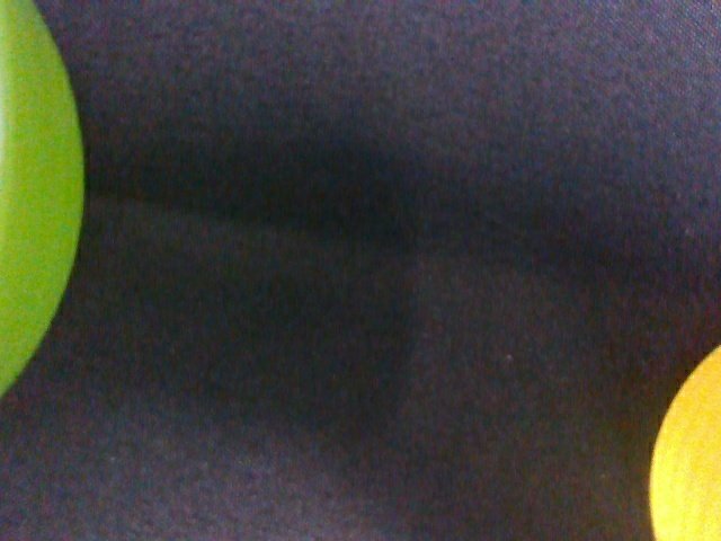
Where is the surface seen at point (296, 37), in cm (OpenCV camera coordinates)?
(-1.1, -3.8, 11.2)

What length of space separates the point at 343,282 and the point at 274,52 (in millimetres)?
39

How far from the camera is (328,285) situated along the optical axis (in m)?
0.112

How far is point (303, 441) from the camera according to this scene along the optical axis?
0.369 ft

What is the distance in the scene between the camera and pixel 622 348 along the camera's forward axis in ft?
0.366

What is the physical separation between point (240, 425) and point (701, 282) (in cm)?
7.8

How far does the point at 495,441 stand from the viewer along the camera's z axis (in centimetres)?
11.2

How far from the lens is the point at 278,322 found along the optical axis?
0.113 meters

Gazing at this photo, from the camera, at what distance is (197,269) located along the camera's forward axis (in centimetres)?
11.3

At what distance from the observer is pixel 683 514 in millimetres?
97

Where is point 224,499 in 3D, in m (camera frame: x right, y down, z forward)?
(-0.022, 0.037, 0.113)

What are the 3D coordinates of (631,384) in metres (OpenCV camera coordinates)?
(0.044, 0.018, 0.112)

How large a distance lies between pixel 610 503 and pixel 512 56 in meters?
0.074

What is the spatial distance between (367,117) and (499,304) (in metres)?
0.037

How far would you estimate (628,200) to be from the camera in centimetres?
11.2

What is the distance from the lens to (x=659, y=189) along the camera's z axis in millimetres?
112

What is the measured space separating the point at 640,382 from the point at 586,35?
2.24 inches

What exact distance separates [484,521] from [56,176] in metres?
0.082
